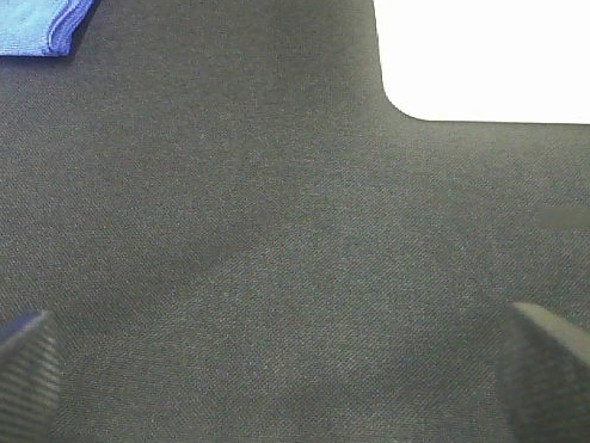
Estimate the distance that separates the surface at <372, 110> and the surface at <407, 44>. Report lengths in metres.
About 0.068 m apart.
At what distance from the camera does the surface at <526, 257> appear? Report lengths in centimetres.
About 37.5 cm from the camera.
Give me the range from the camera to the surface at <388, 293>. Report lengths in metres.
Close to 0.358 m.
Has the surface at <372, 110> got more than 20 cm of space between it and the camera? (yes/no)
Yes
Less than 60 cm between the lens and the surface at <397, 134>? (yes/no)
Yes
